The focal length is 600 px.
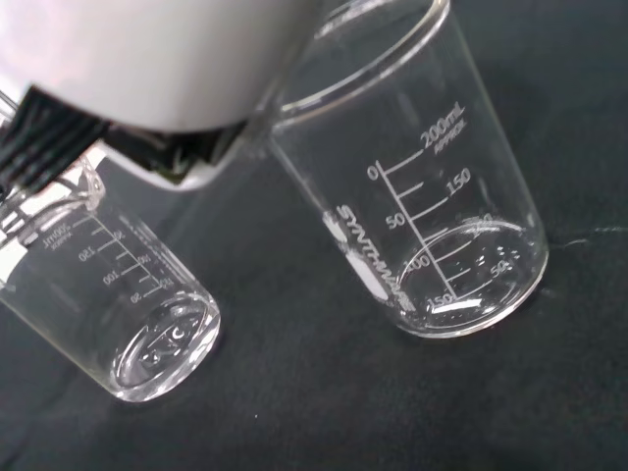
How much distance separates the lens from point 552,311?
0.189 metres

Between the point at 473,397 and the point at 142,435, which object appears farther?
the point at 142,435

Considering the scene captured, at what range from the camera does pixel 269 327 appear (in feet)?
0.866

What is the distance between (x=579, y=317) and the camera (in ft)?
0.598

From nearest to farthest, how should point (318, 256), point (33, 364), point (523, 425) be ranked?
point (523, 425)
point (318, 256)
point (33, 364)

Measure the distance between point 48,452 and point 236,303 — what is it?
11.1 centimetres

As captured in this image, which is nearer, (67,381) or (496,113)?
(496,113)

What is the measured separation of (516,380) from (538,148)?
0.117 metres

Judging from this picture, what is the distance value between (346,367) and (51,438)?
0.164 m

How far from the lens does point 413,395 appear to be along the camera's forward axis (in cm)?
19.3

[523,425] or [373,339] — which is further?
[373,339]

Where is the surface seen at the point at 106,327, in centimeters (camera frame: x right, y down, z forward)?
(-9.9, 4.3, 28.6)

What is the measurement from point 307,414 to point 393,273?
6.1 cm

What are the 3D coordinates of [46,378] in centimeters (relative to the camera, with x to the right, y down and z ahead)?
(-15.3, 8.1, 34.3)

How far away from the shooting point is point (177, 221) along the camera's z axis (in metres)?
0.414

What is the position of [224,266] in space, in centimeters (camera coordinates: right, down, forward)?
(-5.1, 1.7, 32.9)

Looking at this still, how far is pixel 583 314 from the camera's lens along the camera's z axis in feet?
0.597

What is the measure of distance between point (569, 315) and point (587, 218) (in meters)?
0.044

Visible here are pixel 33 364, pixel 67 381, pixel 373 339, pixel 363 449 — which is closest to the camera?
pixel 363 449

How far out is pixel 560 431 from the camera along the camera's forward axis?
15.9 cm

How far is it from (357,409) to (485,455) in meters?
0.049

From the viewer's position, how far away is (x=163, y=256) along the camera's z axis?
0.287m

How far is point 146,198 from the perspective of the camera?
48.4 cm
